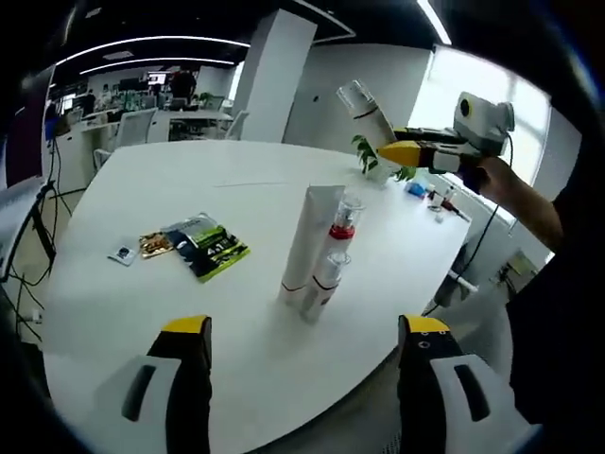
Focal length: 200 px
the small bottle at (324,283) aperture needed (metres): 0.03
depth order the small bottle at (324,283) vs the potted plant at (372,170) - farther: potted plant
